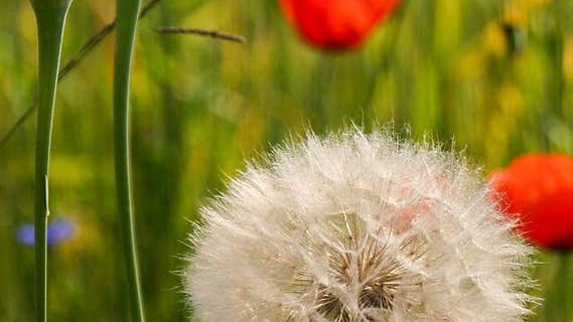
the dandelion stem @ <128, 237> or the white dandelion puff @ <359, 280> farther away:
the white dandelion puff
